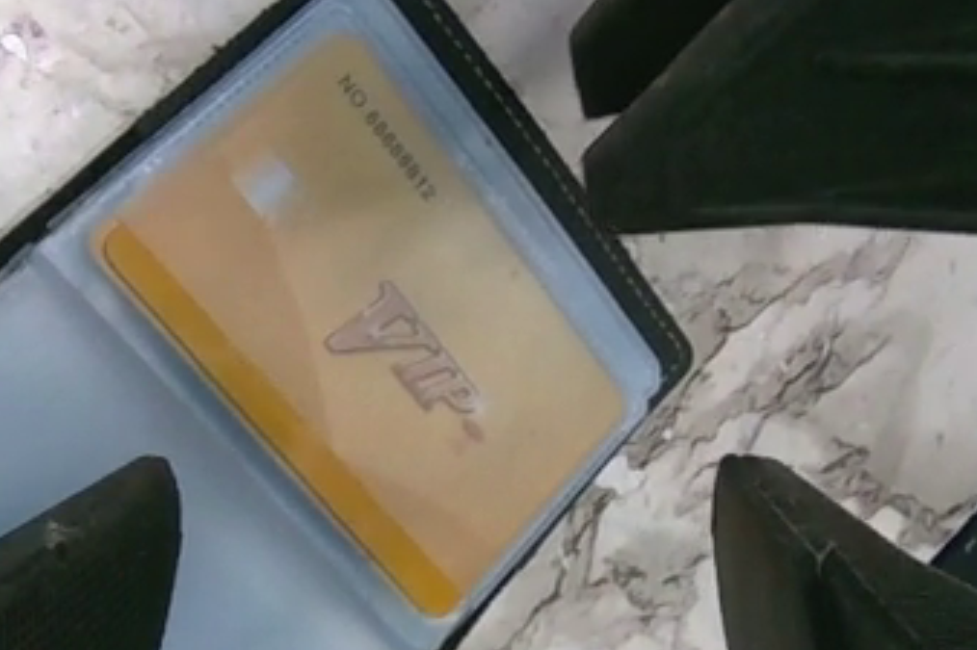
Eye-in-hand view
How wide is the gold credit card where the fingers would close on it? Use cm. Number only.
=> 5.4
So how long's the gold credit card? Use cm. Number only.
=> 8.8
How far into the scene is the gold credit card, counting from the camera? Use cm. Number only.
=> 20.1
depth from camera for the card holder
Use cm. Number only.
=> 21.6
